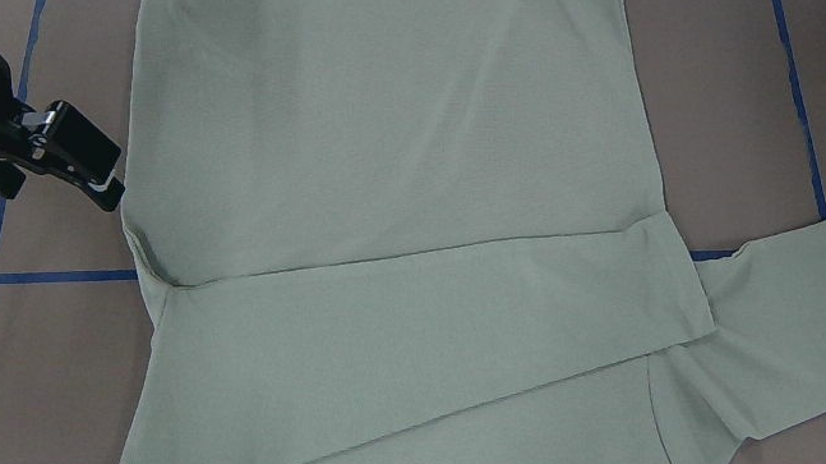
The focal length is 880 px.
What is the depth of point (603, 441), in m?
0.78
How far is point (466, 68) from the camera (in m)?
0.92
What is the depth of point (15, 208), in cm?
84.1
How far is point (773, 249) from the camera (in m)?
0.85
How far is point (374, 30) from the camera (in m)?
0.93
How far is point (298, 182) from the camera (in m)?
0.86
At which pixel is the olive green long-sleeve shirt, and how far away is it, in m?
(391, 228), 0.842 m
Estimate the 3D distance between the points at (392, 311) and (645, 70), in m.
0.36
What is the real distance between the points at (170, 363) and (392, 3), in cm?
42.9
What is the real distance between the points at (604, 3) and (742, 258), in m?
0.31
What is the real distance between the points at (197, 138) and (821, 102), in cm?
64.3
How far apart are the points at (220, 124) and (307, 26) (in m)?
0.14
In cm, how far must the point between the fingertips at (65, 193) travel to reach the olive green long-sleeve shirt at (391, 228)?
29.6
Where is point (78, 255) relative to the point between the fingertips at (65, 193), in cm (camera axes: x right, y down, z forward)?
-6.9, 6.6, 17.2
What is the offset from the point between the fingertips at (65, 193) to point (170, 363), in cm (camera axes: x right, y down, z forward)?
3.3, 15.5, 12.5
